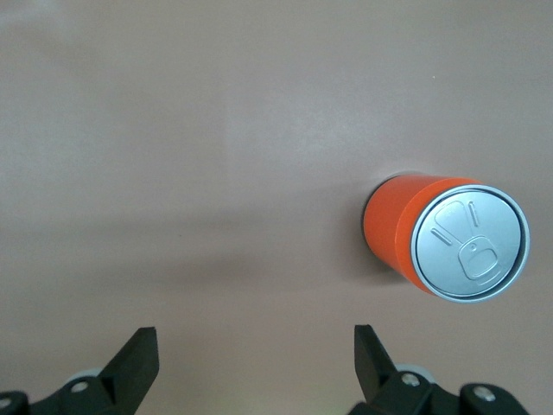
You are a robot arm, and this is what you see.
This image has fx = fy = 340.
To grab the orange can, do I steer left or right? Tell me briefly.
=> Hmm, right.
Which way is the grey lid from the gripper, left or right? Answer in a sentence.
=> It's right for the grey lid.
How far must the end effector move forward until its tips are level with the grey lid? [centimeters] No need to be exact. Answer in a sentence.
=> I'd say 29 centimetres.
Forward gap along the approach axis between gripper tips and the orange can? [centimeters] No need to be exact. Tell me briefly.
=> About 29 centimetres along the axis.
